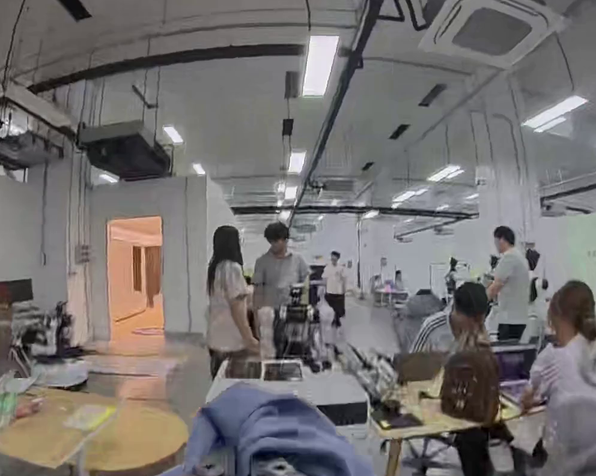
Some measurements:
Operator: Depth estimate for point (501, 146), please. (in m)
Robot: Point (501, 146) sits about 5.796 m away.
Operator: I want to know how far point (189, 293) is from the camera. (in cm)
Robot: Point (189, 293) sits about 574.0 cm away.
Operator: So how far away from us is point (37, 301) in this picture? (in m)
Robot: Maybe 4.608 m.
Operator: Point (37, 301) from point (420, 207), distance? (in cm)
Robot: My estimate is 839.9 cm.
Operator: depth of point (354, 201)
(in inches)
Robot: The camera is 331.7 in from point (354, 201).
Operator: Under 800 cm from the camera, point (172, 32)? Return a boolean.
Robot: true
